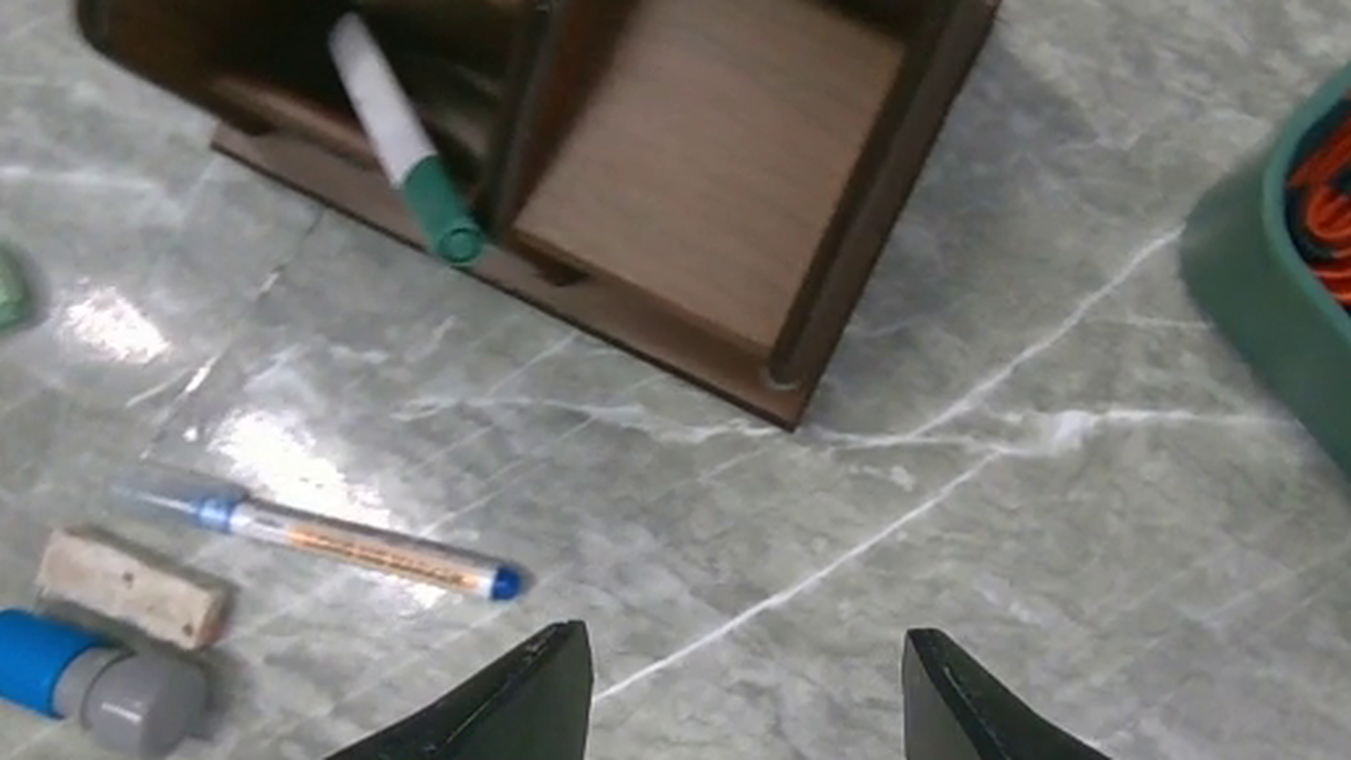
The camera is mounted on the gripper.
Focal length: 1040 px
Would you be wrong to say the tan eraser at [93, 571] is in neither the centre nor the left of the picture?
Yes
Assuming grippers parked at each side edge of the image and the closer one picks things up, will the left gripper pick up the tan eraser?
Yes
